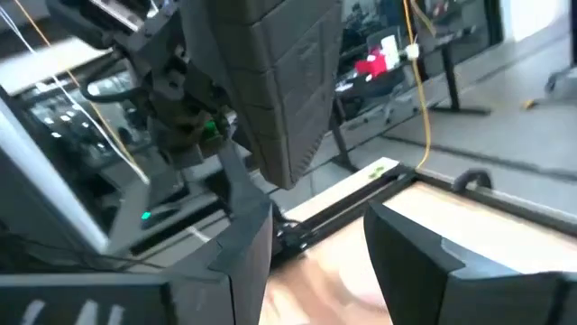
The camera's distance to the spot at (x=299, y=242) comes out to 62 centimetres.
The photo places the spot at (x=55, y=75) at a depth of 265 centimetres.
The straight-line distance between the spot at (x=299, y=242) and the spot at (x=389, y=70) is 221 centimetres.
